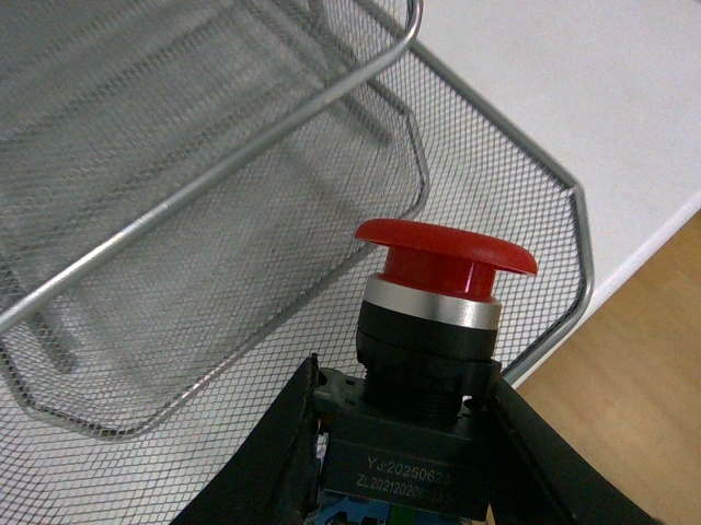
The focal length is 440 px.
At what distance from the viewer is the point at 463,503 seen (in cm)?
8.0

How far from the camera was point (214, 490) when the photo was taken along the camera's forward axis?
64 mm

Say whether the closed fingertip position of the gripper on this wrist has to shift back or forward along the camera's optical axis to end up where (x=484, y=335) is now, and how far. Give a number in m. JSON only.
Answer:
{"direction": "back", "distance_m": 0.020}

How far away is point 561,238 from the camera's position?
17.4cm

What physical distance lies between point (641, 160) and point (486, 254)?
300 mm

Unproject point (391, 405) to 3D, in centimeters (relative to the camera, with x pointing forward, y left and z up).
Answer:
(8.3, -0.8, -2.6)

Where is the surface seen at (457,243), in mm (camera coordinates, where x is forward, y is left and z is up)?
(78, -19, 5)

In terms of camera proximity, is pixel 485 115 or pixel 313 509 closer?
pixel 313 509

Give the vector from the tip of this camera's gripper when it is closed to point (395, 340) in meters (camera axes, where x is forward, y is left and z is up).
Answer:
(-0.020, 0.000, 0.008)

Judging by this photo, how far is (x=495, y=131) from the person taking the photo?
181 mm

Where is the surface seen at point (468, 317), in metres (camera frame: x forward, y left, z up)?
(0.080, -0.022, -0.009)

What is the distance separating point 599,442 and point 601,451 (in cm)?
1.8

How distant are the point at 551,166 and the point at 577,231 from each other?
0.088ft

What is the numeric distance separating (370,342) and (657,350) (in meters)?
1.17

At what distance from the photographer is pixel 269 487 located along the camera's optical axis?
6.5 cm

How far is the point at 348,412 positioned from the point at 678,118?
359 mm

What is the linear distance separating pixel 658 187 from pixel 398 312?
0.996 feet

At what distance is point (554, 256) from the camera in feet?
0.58

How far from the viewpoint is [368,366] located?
87 mm

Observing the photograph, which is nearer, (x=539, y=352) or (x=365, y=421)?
(x=365, y=421)

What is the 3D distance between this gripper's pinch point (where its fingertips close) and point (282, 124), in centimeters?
10.6

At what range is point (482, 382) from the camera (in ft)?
0.27

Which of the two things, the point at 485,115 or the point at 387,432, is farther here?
the point at 485,115

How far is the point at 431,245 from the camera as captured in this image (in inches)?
3.10

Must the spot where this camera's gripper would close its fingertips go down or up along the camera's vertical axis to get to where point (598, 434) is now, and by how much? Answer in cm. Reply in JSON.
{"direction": "down", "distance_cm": 34.3}
